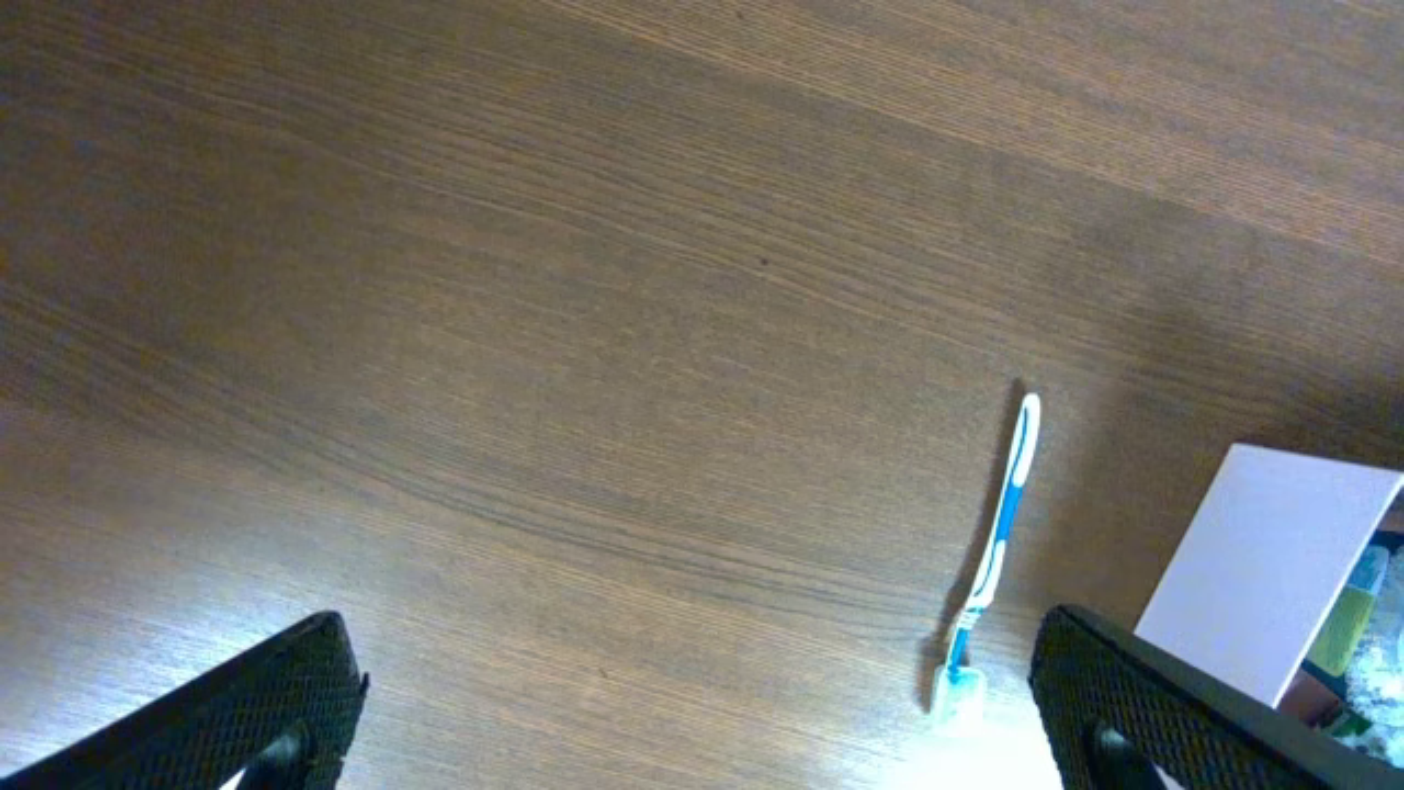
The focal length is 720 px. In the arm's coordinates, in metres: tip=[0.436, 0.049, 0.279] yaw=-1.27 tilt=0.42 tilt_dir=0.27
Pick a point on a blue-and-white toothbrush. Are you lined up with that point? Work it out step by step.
Blue-and-white toothbrush: pixel (957, 705)
Going straight down, the gripper lands at: (694, 439)
Gap right in the image ≈ 0.141 m
Gap up in the image ≈ -0.141 m
Image right, in the arm's axes = (cos(yaw), sin(yaw)) = (cos(-1.27), sin(-1.27)) = (0.296, -0.955)
Image up, in the arm's axes = (-sin(yaw), cos(yaw)) = (0.955, 0.296)
Move = gap right · image right + gap up · image up = 0.141 · (0.296, -0.955) + (-0.141) · (0.955, 0.296) = (-0.093, -0.176) m
Target = tip + move = (0.436, 0.049) + (-0.093, -0.176) = (0.343, -0.127) m
Distance to move = √((-0.093)² + (-0.176)²) = 0.199 m
Lined up (within 0.02 m)? 0.199 ≥ 0.02, so no
